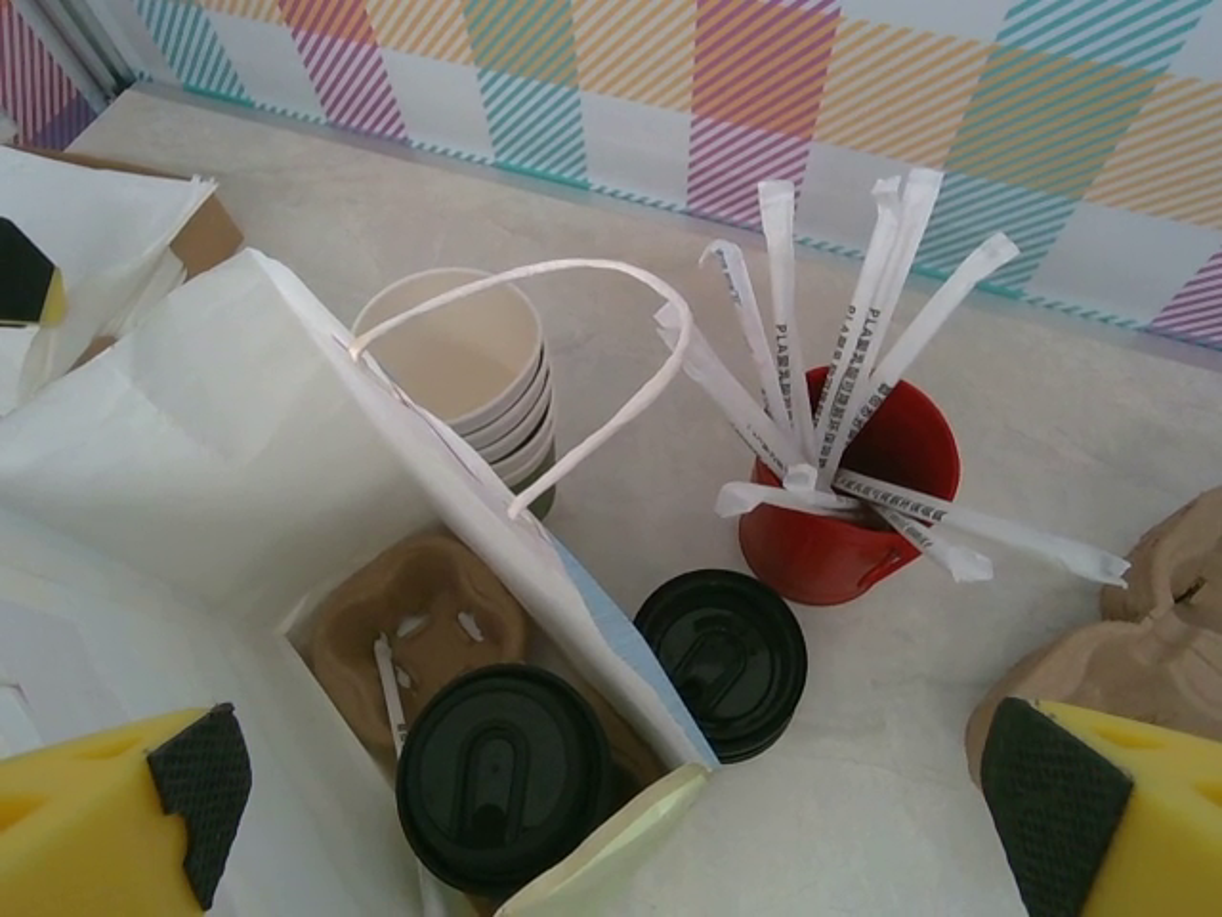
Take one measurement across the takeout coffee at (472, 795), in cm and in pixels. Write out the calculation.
Physical size: about 8.7 cm
Edges: (409, 843), (590, 707)
Apparent size = sqrt((590 - 409)^2 + (843 - 707)^2) = 226 px
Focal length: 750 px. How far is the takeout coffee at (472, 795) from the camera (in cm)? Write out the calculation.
Distance = focal length * physical size / apparent size = 750 * 8.7 / 226 = 28.9 cm
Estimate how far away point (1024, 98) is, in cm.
43.7
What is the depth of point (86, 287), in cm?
51.4
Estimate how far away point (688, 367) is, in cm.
31.2
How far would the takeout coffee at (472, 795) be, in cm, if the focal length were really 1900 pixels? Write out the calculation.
Distance = focal length * physical size / apparent size = 1900 * 8.7 / 226 = 73.1 cm
